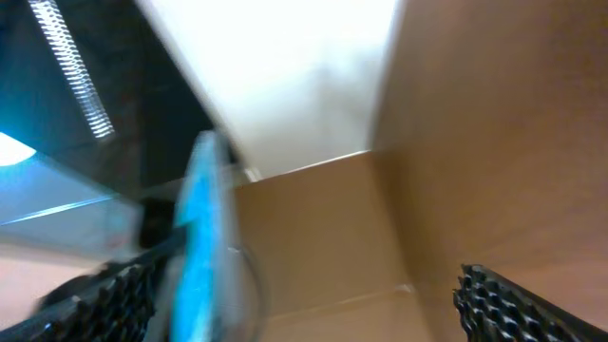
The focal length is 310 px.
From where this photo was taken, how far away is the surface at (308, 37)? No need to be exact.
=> 53 centimeters.
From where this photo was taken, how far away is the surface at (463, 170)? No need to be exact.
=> 43 centimeters.
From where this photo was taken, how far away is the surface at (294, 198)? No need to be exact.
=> 94 centimeters.
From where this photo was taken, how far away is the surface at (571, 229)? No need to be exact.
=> 27 centimeters.
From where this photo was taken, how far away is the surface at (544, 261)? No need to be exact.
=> 31 centimeters.
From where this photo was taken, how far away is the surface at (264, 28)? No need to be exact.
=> 50 centimeters.
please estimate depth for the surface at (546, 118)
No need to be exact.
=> 27 centimeters.
